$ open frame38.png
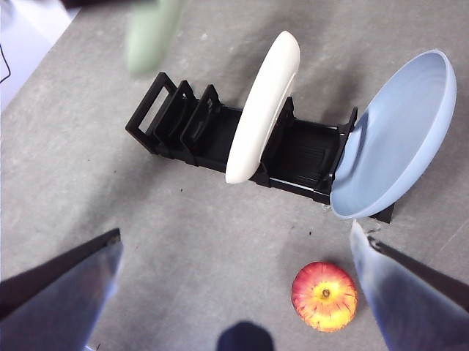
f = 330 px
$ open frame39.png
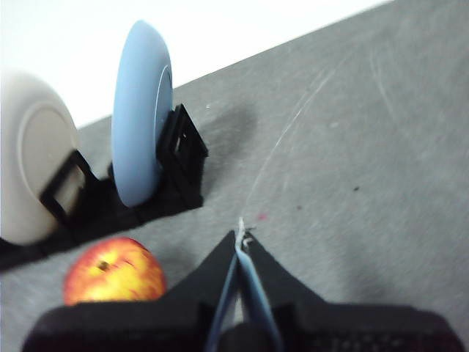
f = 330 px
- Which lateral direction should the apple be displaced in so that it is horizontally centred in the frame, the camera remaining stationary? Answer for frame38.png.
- left
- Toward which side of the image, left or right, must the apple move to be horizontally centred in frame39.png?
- right
